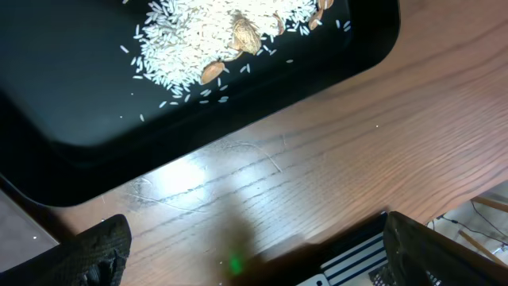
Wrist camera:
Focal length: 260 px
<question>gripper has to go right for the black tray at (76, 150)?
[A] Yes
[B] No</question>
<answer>[B]</answer>
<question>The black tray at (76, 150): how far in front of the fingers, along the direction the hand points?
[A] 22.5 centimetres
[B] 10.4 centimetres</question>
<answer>[B]</answer>
